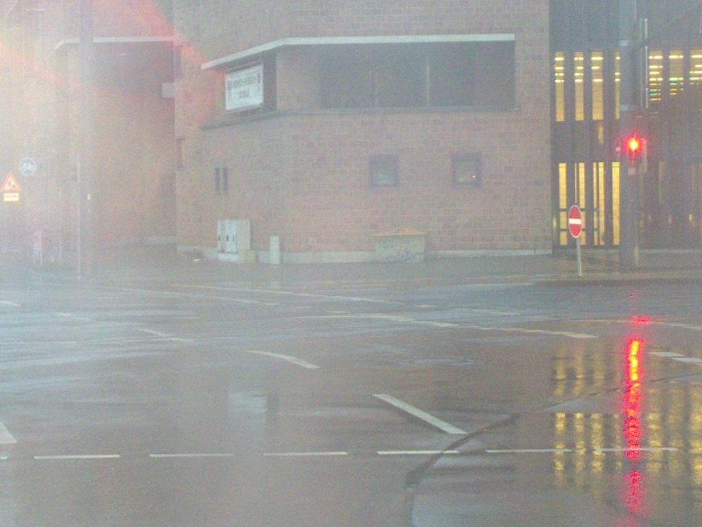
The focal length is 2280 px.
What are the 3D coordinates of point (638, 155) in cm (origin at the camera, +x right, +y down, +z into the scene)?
(736, -276, 5871)

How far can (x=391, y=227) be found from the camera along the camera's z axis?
66.8 m

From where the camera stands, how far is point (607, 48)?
218 feet

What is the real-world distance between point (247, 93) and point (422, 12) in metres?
10.7

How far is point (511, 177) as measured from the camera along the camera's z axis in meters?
66.6

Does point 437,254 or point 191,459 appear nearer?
point 191,459

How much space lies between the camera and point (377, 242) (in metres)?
66.7

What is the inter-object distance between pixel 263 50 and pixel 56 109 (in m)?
10.2

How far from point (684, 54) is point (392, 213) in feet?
31.3

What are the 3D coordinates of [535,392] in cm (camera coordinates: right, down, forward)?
(536, 371, 6655)

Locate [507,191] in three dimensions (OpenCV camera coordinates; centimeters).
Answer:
(453, -207, 6660)

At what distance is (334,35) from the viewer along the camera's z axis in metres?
66.6

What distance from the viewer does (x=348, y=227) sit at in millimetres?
66792

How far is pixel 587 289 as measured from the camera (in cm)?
4074

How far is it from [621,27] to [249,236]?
14.3 m

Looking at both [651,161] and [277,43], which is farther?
[277,43]

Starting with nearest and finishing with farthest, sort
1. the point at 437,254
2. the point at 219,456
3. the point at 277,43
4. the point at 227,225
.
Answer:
the point at 219,456
the point at 437,254
the point at 277,43
the point at 227,225

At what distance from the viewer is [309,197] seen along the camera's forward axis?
219 ft

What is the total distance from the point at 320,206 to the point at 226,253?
11.6m

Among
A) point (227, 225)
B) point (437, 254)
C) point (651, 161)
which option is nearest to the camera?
point (651, 161)

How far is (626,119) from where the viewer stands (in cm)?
6616

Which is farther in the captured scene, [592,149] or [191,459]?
[592,149]

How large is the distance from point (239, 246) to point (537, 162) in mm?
11765
